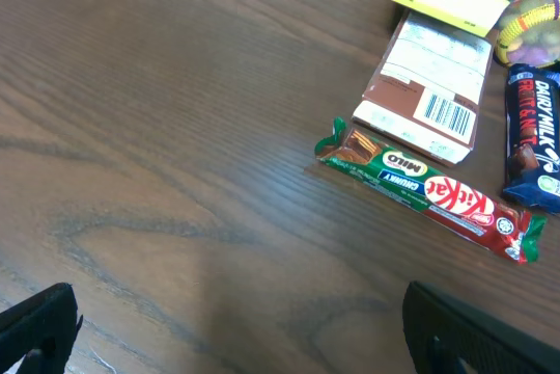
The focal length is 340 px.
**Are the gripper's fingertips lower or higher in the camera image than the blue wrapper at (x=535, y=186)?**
Lower

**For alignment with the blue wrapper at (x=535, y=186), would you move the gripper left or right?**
Right

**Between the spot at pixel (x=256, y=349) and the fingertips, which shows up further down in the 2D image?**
The spot at pixel (x=256, y=349)

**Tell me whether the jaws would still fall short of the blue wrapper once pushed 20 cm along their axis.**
Nope

